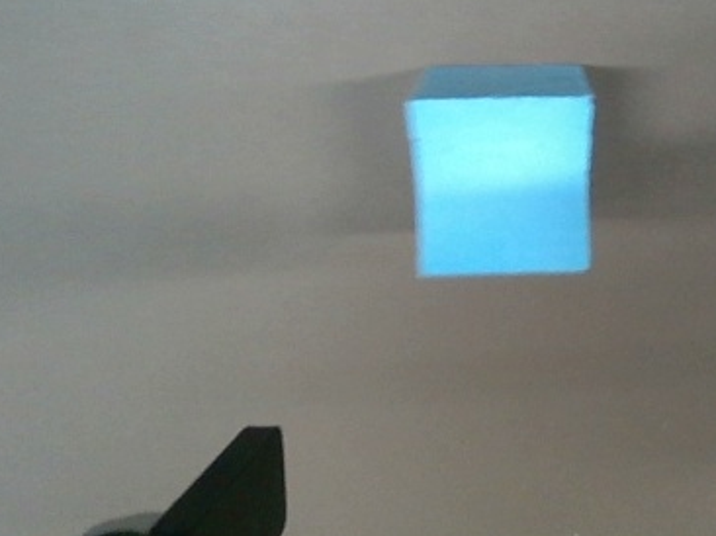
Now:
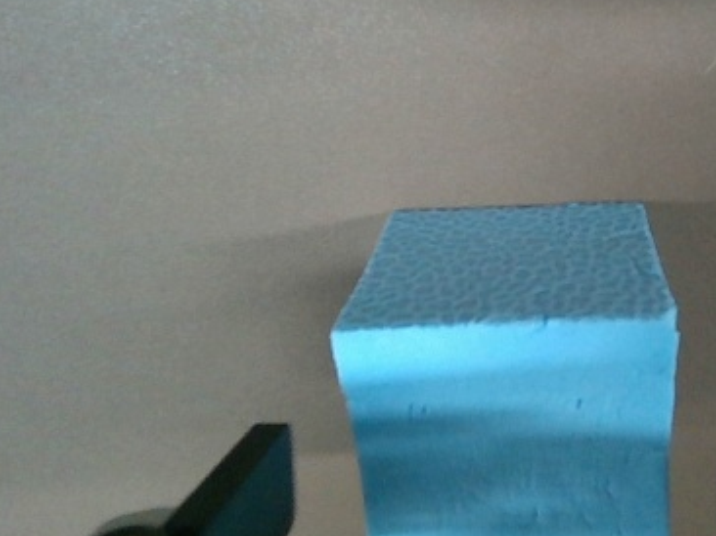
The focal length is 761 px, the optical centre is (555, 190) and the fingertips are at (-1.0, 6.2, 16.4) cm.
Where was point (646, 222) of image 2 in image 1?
[581, 71]
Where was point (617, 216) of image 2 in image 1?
[564, 69]
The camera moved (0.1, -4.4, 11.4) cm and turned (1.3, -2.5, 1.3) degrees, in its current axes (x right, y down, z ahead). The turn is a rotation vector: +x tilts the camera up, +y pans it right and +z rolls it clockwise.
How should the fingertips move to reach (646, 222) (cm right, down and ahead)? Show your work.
In image 1: (581, 71)
Lens distortion: small
Corrected for the turn = (581, 71) rotated by (-1.3, 2.5, -1.3) degrees = (612, 87)
Disparity in y = 87 − 222 = -135 px
Pixels from centre = 87 − 190 = -103 px
Depth = (focal length × move down − pixels from centre × move ahead) / disparity = (761 × (-4.4) − (-103) × 11.4) / (-135) = (-3348.4 − (-1174.2)) / (-135) = -2174.2 / (-135) = 16.1 cm
Right of the camera = (x − centre x) × depth / focal length = (646 − 555) × 16.1 / 761 = 1.9 cm
Down from the camera = (y − centre y) × depth / focal length = (222 − 190) × 16.1 / 761 = 0.7 cm
Offset = (right, down, depth) − fingertips = (1.9, 0.7, 16.1) − (-1.0, 6.2, 16.4) = (2.9, -5.5, -0.3) cm
Is that point where the fingertips would close? no
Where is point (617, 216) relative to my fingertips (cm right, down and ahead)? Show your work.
In image 1: (564, 69)
Lens distortion: small
Corrected for the turn = (564, 69) rotated by (-1.3, 2.5, -1.3) degrees = (595, 86)
Disparity in y = 86 − 216 = -130 px
Pixels from centre = 86 − 190 = -104 px
Depth = (focal length × move down − pixels from centre × move ahead) / disparity = (761 × (-4.4) − (-104) × 11.4) / (-130) = (-3348.4 − (-1185.6)) / (-130) = -2162.8 / (-130) = 16.6 cm
Right of the camera = (x − centre x) × depth / focal length = (617 − 555) × 16.6 / 761 = 1.4 cm
Down from the camera = (y − centre y) × depth / focal length = (216 − 190) × 16.6 / 761 = 0.6 cm
Offset = (right, down, depth) − fingertips = (1.4, 0.6, 16.6) − (-1.0, 6.2, 16.4) = (2.4, -5.6, 0.2) cm
Is that point where the fingertips would close? no
